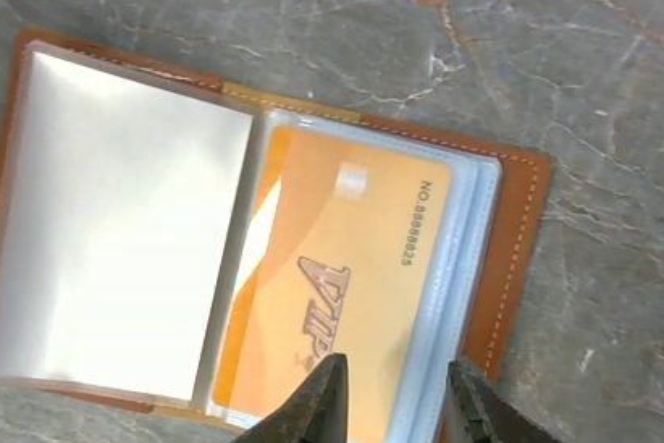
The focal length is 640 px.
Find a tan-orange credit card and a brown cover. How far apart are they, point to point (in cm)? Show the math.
Tan-orange credit card: pixel (336, 285), depth ≈ 18.5 cm
Brown cover: pixel (524, 168), depth ≈ 18.3 cm
Gap across the image ≈ 6.4 cm
Depth gap = 18.5 - 18.3 = 0.2 cm
Total distance = √(gap across the image² + depth gap²) = √(6.4² + 0.2²) = 6.4 cm
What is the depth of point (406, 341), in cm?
18.6
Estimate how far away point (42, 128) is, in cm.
16.8
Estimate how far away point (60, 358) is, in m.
0.18
